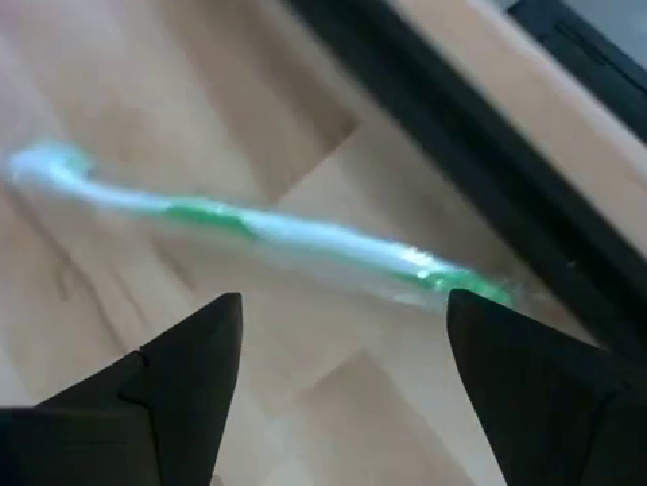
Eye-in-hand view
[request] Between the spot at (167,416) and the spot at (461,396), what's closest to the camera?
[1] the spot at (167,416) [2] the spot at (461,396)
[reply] 1
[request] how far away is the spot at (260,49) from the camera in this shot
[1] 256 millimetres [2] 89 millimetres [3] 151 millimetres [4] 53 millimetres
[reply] 3
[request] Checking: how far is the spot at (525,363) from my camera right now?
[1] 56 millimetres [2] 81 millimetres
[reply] 2
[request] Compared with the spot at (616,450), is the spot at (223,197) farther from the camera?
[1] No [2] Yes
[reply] 2
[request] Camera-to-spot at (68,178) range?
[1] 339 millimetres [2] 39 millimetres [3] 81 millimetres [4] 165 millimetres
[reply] 4
